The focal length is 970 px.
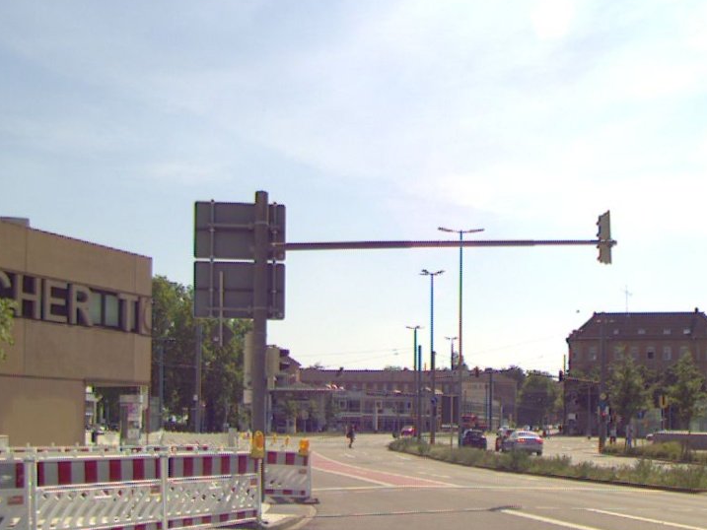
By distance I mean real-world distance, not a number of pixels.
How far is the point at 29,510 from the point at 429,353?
205ft

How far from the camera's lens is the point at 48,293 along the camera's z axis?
3282cm

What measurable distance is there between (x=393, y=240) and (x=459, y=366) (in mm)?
55971

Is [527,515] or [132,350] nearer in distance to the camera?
[527,515]

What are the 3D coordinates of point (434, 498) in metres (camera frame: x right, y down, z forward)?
(1.59, 4.38, 18.55)

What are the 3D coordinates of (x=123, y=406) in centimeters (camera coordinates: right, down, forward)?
(-1132, 672, 4787)

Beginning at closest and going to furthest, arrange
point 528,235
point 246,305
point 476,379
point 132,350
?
1. point 246,305
2. point 528,235
3. point 132,350
4. point 476,379

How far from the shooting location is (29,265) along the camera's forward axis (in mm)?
32218

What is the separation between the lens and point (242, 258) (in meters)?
20.7

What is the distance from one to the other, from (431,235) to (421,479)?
22.7 feet

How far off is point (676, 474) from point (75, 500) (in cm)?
1855

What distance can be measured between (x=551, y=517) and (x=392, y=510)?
113 inches

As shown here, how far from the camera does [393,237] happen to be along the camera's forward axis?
69.3 ft

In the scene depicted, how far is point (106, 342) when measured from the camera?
1389 inches

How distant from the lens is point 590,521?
14.1 meters

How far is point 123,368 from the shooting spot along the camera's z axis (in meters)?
36.0

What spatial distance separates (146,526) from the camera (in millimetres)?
11690

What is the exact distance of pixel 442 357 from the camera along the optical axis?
76.5 metres

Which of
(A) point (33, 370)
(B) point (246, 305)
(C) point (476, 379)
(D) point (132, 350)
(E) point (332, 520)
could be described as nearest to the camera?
(E) point (332, 520)

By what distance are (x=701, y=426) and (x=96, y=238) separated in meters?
56.5

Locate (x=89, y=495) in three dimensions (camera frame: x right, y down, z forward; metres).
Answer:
(-3.98, 3.33, 14.48)

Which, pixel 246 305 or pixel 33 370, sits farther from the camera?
pixel 33 370

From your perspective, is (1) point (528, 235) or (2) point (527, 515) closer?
(2) point (527, 515)
